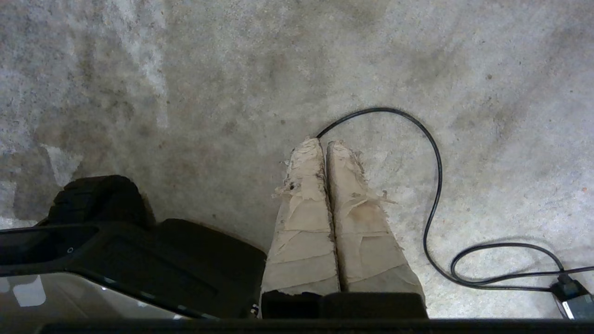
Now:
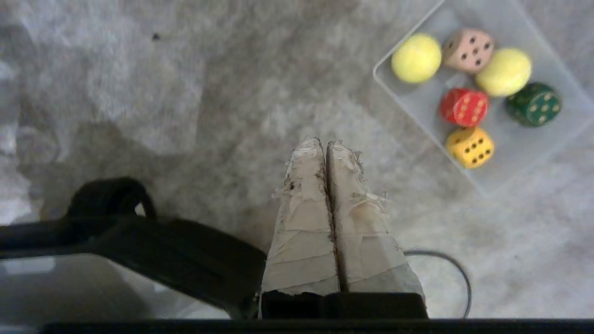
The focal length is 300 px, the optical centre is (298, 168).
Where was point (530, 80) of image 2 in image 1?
out of view
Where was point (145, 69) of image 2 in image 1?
out of view
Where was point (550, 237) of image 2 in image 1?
[523, 29]
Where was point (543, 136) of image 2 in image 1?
out of view
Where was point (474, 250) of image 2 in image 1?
[427, 86]
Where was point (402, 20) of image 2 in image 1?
out of view
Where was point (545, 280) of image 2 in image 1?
[540, 95]
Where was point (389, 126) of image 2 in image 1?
out of view
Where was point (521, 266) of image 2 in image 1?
[500, 87]
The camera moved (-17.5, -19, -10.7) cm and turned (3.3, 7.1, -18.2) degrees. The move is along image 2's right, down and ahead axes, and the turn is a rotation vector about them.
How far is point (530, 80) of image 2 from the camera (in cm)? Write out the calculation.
In image 1: out of view, so can't triangulate
Depth: about 42.3 cm
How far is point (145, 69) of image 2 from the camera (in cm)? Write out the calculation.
In image 1: out of view, so can't triangulate
Depth: about 46.1 cm
